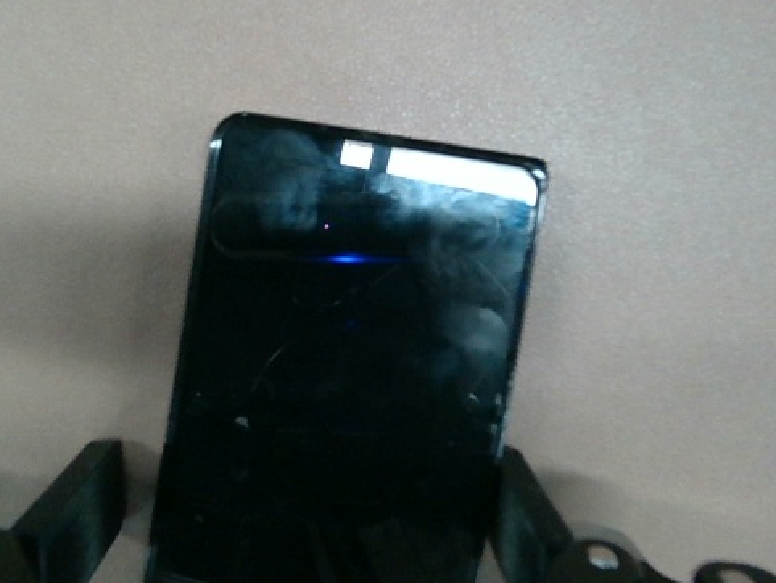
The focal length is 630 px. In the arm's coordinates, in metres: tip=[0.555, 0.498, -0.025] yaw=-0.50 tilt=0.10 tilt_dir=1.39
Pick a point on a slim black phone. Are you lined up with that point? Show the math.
Slim black phone: pixel (326, 487)
Spot straight below the gripper: (309, 459)
Error right in the picture: about 0.006 m
Error up in the picture: about 0.007 m (measured parallel to the ground, though from here the point appears below the landing spot)
Picture right, in the arm's axes = (cos(yaw), sin(yaw)) = (cos(-0.50), sin(-0.50)) = (0.878, -0.479)
Picture up, in the arm's axes = (-sin(yaw), cos(yaw)) = (0.479, 0.878)
Move = error right * picture right + error up * picture up = 0.006 * (0.878, -0.479) + 0.007 * (0.479, 0.878) = (0.009, 0.003) m
Target = tip + move = (0.555, 0.498) + (0.009, 0.003) = (0.564, 0.501) m
Length of the move = sqrt(0.009^2 + 0.003^2) = 0.009 m
Lined up (within 0.02 m)? 0.009 < 0.02, so yes
